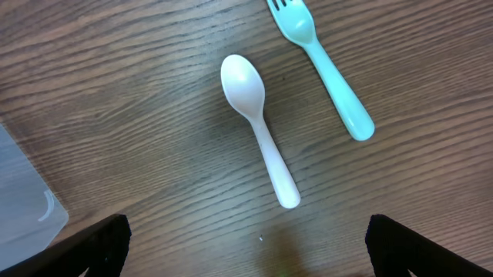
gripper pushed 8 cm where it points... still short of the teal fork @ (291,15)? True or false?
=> true
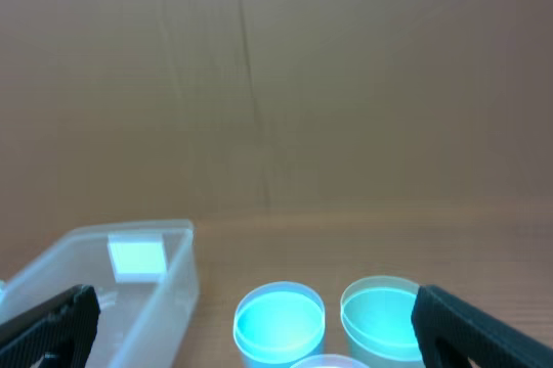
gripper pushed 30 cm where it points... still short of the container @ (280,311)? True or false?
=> false
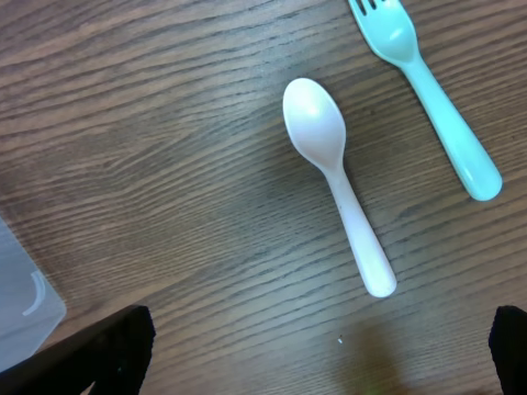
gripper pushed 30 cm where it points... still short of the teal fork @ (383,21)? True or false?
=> false
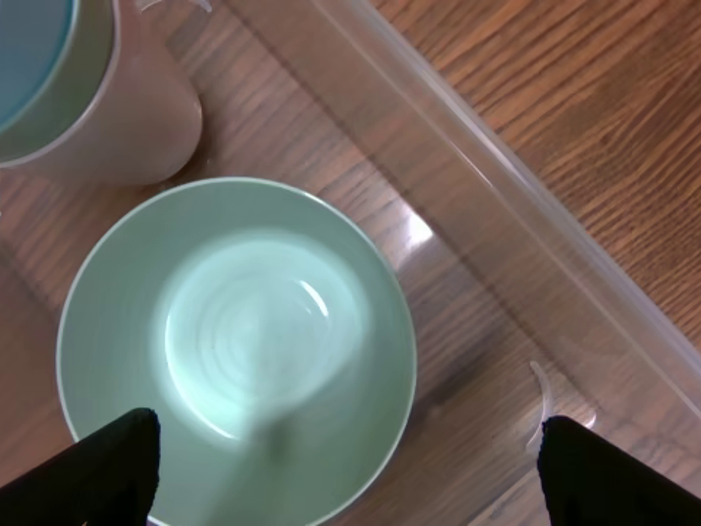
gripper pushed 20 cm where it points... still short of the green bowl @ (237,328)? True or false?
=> false
